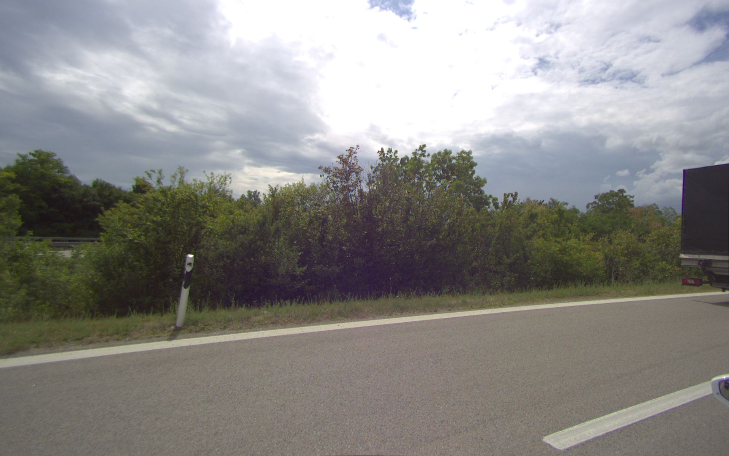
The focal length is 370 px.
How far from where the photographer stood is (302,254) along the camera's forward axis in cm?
1252

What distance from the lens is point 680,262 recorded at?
9278mm

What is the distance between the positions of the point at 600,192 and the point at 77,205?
8372 centimetres

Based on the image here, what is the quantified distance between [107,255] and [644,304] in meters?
14.2

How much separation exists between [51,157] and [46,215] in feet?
25.8

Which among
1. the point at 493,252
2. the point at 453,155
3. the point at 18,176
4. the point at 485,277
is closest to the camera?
the point at 485,277

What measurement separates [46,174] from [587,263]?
62311 millimetres

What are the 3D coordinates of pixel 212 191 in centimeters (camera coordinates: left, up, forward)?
(573, 139, 1383)

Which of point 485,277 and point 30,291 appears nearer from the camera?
point 30,291

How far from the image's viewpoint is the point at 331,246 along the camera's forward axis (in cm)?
1204

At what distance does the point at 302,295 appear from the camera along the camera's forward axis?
38.3ft

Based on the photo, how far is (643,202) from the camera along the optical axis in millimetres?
57461

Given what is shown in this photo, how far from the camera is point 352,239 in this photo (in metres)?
12.2

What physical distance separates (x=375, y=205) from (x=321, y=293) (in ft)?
13.1

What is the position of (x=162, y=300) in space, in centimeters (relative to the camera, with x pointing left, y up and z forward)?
(597, -196, 1088)

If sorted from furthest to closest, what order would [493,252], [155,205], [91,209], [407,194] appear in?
[91,209] > [493,252] > [407,194] > [155,205]

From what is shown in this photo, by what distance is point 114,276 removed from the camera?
10374 mm

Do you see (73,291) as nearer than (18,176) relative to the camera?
Yes

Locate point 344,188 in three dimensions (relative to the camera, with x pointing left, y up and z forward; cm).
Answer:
(80, 142, 1308)

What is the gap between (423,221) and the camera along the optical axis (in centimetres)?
1380

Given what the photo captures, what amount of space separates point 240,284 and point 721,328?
1060cm

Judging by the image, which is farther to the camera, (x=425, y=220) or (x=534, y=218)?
(x=534, y=218)

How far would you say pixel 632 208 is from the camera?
58.2m
